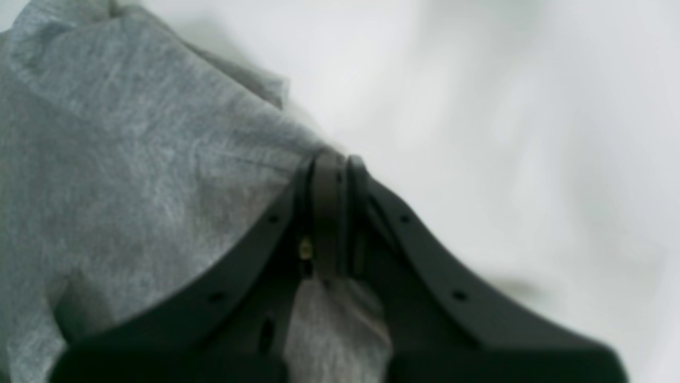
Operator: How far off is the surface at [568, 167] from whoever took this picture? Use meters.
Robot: Approximately 0.099 m.
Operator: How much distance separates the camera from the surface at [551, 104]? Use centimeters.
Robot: Approximately 10.0 cm.
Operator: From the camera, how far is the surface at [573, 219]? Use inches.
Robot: Approximately 3.9 in.
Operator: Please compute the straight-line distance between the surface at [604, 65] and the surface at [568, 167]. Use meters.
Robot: Approximately 0.036 m.
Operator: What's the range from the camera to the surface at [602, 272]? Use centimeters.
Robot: Approximately 9.7 cm.
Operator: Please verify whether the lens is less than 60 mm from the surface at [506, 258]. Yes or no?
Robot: No.
